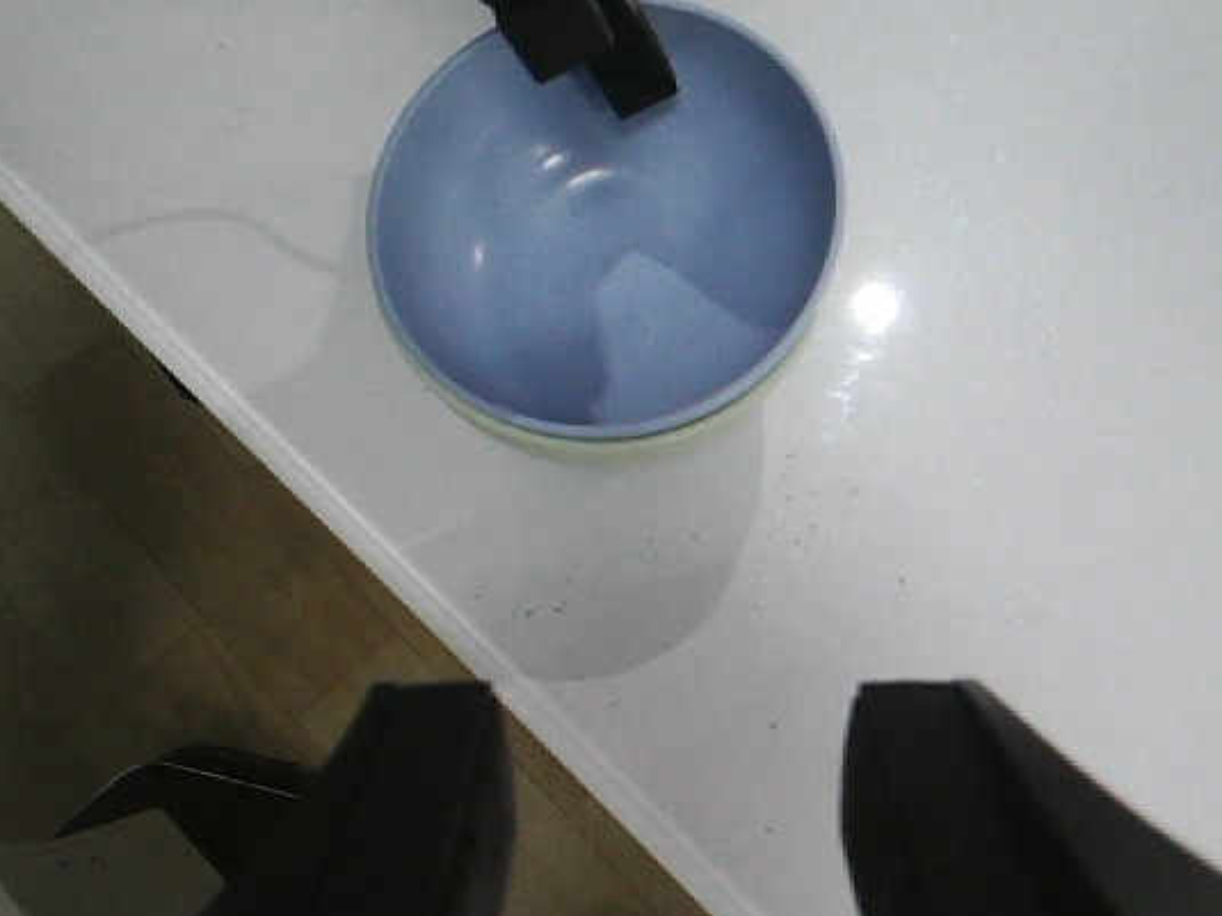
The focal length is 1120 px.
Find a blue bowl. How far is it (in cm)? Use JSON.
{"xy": [599, 275], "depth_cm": 36.9}
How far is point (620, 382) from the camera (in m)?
0.356
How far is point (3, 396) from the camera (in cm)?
123.6
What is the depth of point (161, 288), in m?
0.387
